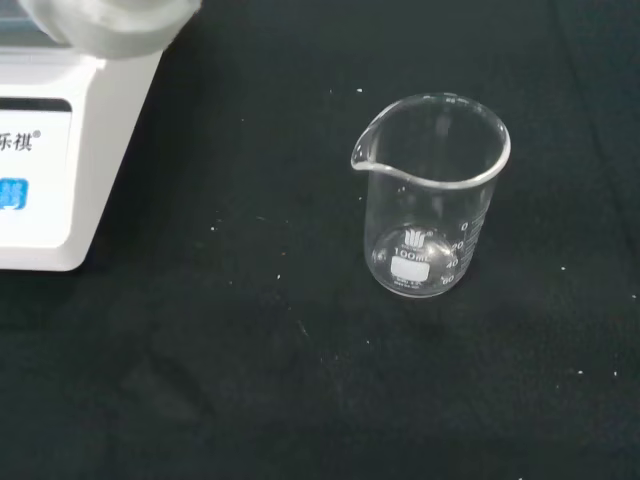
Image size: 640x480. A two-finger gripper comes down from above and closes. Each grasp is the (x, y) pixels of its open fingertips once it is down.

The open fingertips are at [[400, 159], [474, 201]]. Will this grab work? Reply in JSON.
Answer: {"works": false, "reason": "too_narrow"}

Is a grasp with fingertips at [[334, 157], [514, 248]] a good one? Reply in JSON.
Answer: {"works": true}

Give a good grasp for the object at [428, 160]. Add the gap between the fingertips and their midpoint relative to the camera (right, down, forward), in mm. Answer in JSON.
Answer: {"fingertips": [[330, 169], [518, 207]], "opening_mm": 79, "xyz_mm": [41, -22, 254]}

